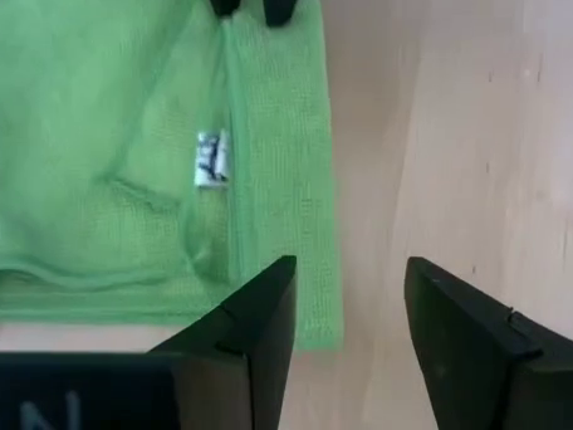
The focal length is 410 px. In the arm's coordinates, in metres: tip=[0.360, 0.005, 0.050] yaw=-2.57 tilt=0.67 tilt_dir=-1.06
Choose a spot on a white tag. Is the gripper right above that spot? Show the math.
White tag: at (209, 157)
Spot straight below the gripper: (335, 297)
Error right in the picture ≈ -0.051 m
Error up in the picture ≈ 0.054 m
Picture right, in the arm's axes = (cos(yaw), sin(yaw)) = (cos(-2.57), sin(-2.57)) = (-0.841, -0.541)
Picture up, in the arm's axes = (-sin(yaw), cos(yaw)) = (0.541, -0.841)
Move = error right * picture right + error up * picture up = -0.051 * (-0.841, -0.541) + 0.054 * (0.541, -0.841) = (0.072, -0.018) m
Target = tip + move = (0.360, 0.005) + (0.072, -0.018) = (0.432, -0.013) m
Length of the move = sqrt(0.072^2 + (-0.018)^2) = 0.074 m
Lined up (within 0.02 m)? 0.074 >= 0.02, so no
